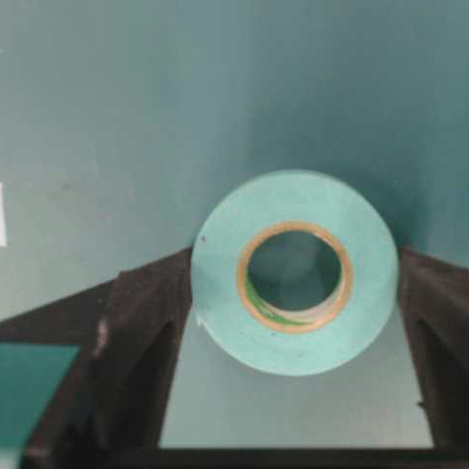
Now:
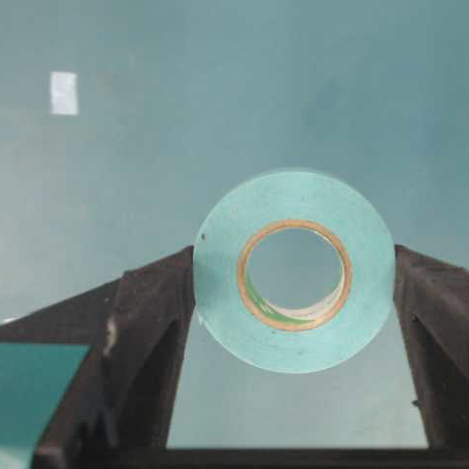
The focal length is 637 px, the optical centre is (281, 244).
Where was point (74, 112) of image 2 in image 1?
out of view
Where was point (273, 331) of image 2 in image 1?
moved
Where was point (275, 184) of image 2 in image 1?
moved
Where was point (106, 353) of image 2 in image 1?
on the gripper
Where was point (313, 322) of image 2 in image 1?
moved
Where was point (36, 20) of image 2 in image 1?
out of view
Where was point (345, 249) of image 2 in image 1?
moved
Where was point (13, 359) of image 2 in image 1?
on the gripper
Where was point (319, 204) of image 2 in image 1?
moved
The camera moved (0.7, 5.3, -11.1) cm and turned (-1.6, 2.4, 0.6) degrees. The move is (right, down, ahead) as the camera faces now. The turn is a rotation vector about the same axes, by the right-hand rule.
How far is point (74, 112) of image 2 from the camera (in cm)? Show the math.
Same point in image 1: out of view, so can't triangulate
Depth by eye ≈ 28.2 cm
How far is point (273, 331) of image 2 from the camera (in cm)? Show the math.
Same point in image 1: it moved, so can't triangulate
Depth by eye ≈ 16.1 cm
